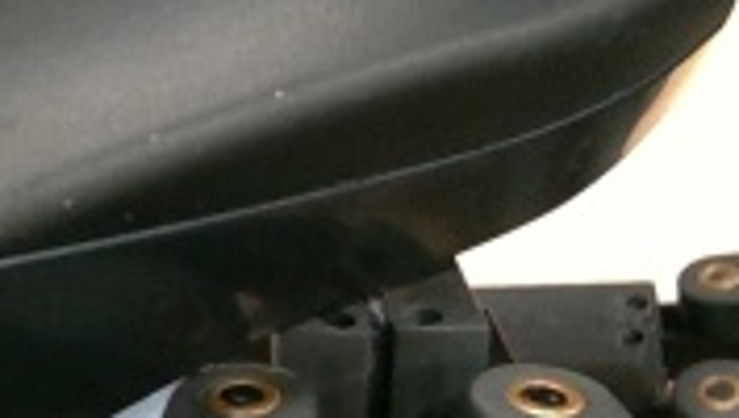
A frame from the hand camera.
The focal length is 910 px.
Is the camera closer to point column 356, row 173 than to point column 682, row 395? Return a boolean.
True
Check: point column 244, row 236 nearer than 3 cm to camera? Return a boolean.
False
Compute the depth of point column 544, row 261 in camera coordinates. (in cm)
It's 20.5 cm away.
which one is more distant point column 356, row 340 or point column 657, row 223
Point column 657, row 223, it's more distant.
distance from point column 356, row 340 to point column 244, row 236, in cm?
Close to 1.8 cm.
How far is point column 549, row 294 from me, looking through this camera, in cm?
Its depth is about 11.5 cm.
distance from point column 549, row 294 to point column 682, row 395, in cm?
That's roughly 1.9 cm.
